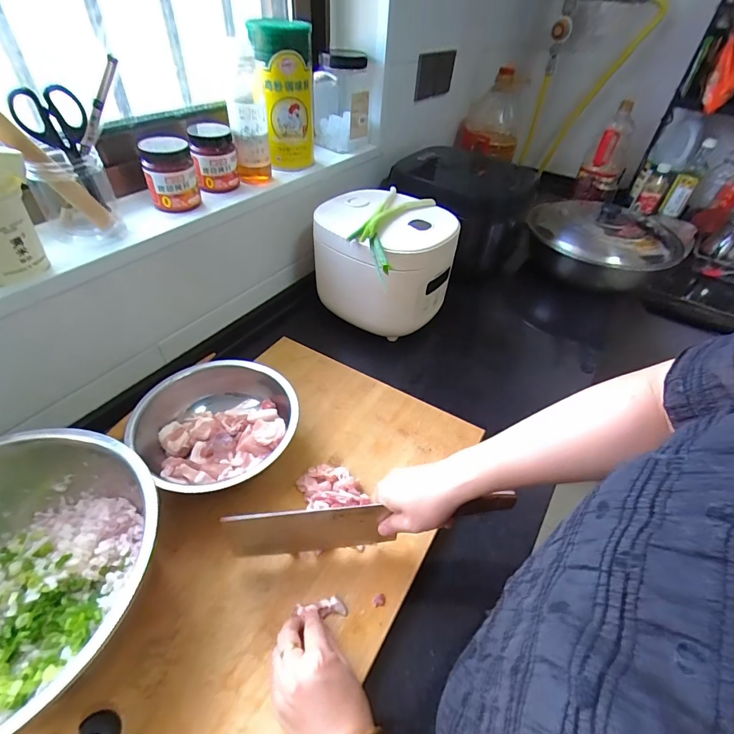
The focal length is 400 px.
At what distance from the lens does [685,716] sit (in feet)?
0.423

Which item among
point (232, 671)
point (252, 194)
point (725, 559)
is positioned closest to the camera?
point (725, 559)

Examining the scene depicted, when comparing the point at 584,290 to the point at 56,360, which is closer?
the point at 56,360

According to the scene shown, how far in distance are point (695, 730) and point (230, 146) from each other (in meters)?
0.769

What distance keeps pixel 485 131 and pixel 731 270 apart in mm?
723

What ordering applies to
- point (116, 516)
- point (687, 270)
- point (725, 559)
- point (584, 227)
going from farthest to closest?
point (687, 270)
point (584, 227)
point (116, 516)
point (725, 559)

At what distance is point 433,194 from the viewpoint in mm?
701

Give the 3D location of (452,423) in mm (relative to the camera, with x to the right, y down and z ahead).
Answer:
(127, 84, 590)

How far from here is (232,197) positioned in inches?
24.15

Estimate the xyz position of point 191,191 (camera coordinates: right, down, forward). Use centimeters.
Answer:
(-25.5, -25.5, 57.6)

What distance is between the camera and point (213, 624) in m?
0.398

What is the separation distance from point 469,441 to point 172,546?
39.7 cm

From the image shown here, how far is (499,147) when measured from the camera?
43.17 inches

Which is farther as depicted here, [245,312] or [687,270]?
[687,270]

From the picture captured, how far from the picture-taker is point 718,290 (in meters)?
0.988

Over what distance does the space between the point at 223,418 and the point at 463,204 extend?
56.3cm

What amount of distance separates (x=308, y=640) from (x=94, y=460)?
0.984 feet

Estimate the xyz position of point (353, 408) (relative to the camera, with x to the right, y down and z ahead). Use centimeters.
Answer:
(-2.0, 6.3, 60.3)

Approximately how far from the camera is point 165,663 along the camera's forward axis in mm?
374

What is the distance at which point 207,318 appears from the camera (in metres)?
0.679

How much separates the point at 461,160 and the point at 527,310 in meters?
0.380

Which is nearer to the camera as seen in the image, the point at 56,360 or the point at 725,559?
the point at 725,559

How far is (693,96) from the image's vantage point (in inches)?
37.91
